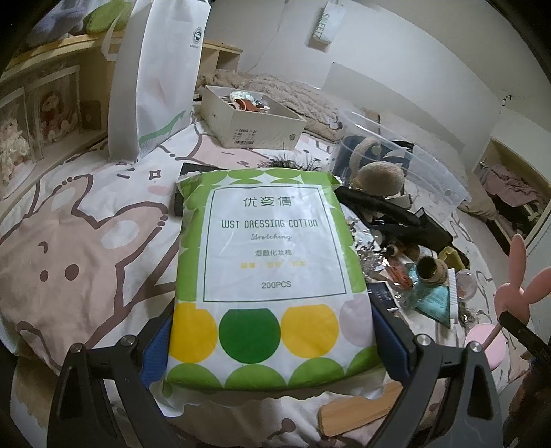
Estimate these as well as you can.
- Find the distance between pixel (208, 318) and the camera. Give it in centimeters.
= 8.5
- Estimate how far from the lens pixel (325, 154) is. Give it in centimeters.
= 71.0
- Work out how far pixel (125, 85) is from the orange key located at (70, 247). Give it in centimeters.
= Not visible
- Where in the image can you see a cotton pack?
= (272, 269)
